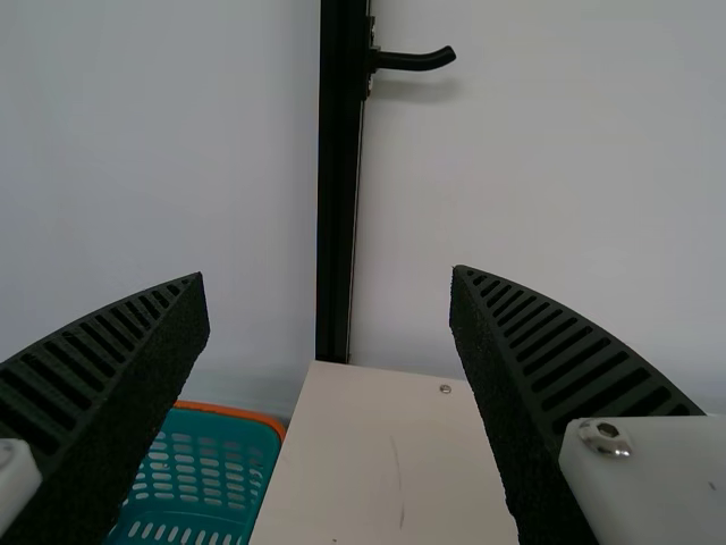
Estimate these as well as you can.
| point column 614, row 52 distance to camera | 0.415 meters |
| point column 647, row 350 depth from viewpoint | 0.574 meters |
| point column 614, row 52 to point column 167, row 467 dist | 0.699 meters |
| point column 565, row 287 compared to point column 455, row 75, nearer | Point column 455, row 75 |
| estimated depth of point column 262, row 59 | 0.439 meters |
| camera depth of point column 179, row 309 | 0.113 meters |
